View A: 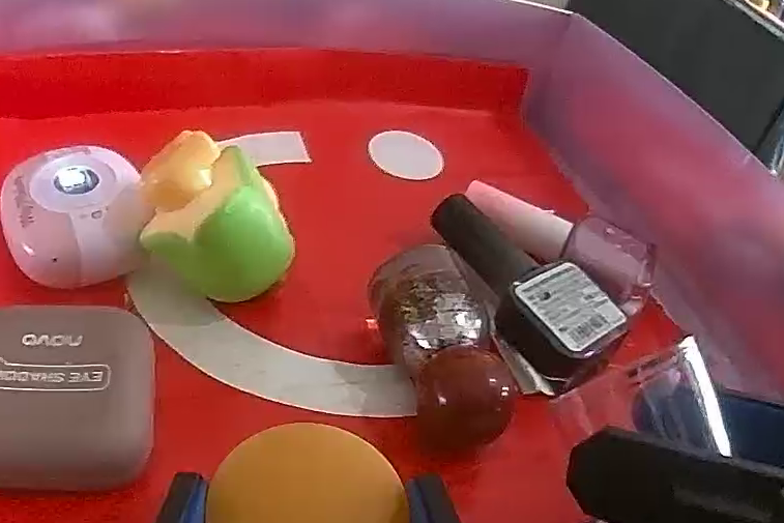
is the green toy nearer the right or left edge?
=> left
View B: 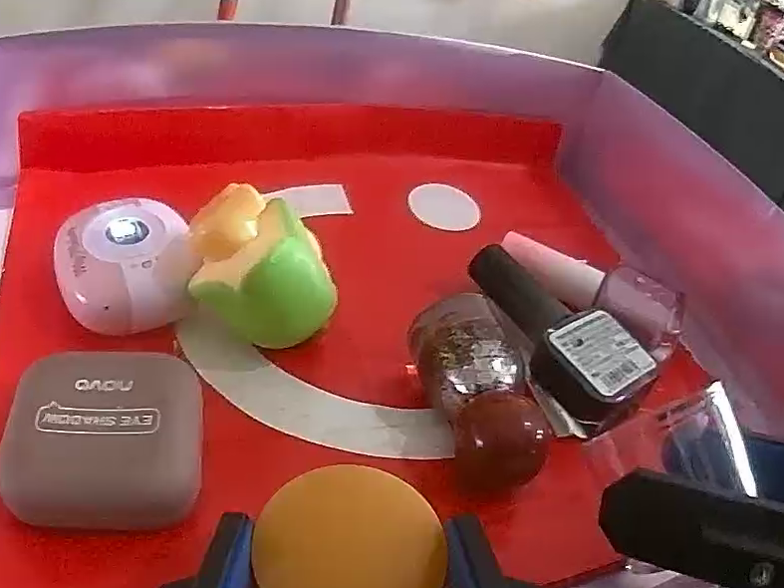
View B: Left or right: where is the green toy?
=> left
